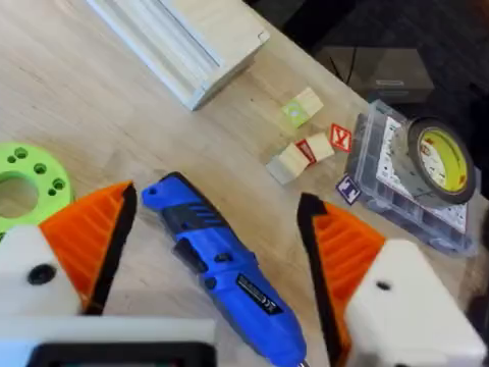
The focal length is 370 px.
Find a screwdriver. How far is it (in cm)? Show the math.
Position in the image: (230, 275)
Edge pixels: (206, 289), (253, 253)
Size in the image = sqrt((253 - 206)**2 + (289 - 253)**2) = 59 px
Physical size ~ 5.1 cm
Distance = focal length * physical size / size in the image = 370 * 5.1 / 59 = 32.0 cm
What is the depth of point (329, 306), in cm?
15.1
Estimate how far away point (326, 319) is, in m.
0.156
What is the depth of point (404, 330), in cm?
12.8
